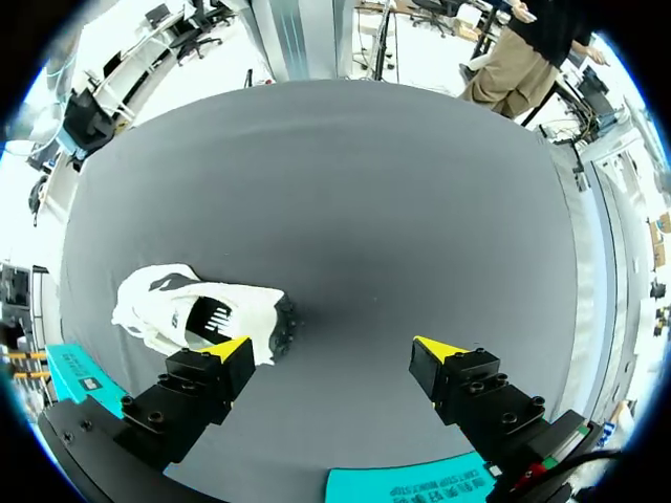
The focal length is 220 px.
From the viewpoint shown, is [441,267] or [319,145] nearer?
[441,267]

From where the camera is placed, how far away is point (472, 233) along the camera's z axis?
0.874 feet

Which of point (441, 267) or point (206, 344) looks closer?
point (206, 344)

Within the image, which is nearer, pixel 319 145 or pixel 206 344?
pixel 206 344

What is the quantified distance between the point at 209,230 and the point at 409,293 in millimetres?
284

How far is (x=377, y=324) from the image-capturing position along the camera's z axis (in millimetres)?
252

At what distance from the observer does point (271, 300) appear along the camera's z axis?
0.24 m

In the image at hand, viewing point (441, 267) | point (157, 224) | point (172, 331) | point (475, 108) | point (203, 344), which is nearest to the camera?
point (172, 331)

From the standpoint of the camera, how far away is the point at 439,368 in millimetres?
73

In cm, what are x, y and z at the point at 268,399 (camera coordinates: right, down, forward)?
(-8.5, 18.7, 23.8)

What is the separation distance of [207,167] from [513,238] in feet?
1.66

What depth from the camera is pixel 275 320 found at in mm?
197

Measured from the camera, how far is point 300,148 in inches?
11.64

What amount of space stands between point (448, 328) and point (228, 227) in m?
0.32

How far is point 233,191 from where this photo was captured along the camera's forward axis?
0.29 m

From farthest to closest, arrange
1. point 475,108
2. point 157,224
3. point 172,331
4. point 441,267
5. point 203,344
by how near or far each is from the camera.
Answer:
point 475,108
point 157,224
point 441,267
point 203,344
point 172,331

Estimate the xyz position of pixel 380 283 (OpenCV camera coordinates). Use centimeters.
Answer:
(5.5, 3.2, 26.0)

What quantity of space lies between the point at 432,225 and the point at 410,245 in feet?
0.14

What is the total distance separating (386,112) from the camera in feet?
1.00

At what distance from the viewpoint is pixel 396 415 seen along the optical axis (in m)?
0.23

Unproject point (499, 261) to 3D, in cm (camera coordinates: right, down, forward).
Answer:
(24.2, 0.7, 25.8)

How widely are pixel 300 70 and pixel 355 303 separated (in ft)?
2.30

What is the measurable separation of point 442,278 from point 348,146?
0.738 ft
